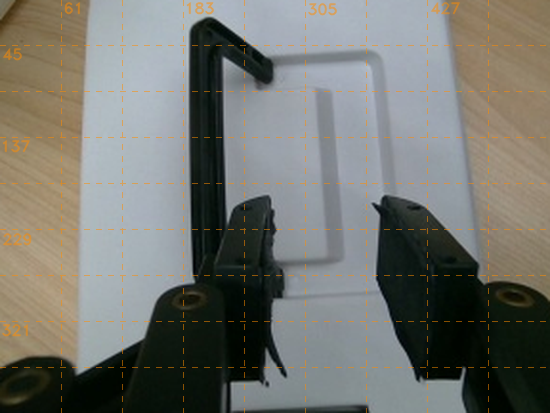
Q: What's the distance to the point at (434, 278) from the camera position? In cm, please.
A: Depth: 7.0 cm.
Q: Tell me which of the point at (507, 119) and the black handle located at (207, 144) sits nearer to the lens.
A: The nearer one is the black handle located at (207, 144).
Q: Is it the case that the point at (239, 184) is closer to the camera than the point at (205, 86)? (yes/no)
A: no
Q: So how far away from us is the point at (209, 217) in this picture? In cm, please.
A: It's roughly 14.8 cm from the lens.
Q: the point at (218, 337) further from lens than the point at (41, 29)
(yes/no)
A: no
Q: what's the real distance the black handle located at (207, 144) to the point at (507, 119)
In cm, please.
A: The distance is about 15.0 cm.
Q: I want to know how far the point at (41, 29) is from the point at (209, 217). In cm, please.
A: It comes to 16.9 cm.
